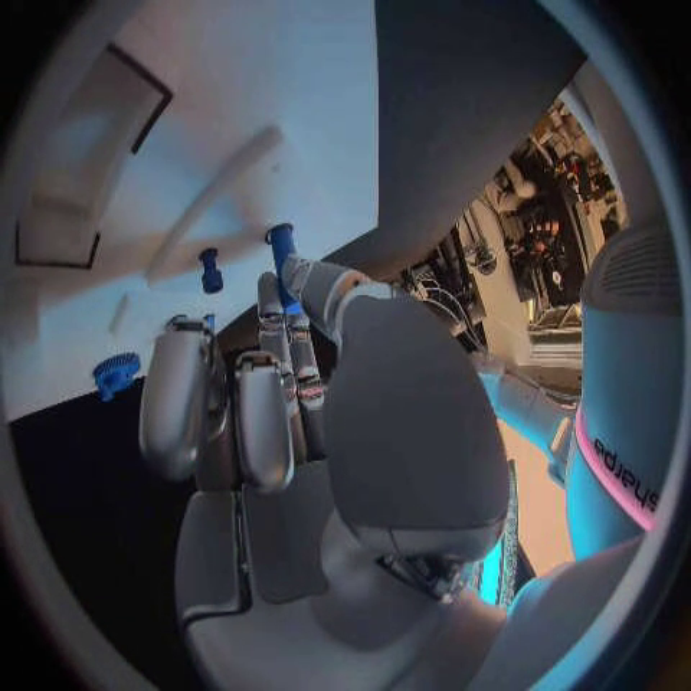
Out of point (459, 160) and point (172, 298), the one further from the camera is point (459, 160).
The distance from the camera to point (328, 219) is 15.6 centimetres.
The camera is separated from point (406, 239) by 33.2 centimetres.
The distance from point (172, 298) to point (406, 239) is 35.8 centimetres.
Of point (233, 189) and point (399, 180), the lower depth value goes to point (233, 189).
In camera coordinates, point (226, 248) has a depth of 11.2 centimetres.
The distance from point (328, 219) to point (459, 160) is 15.1 centimetres.
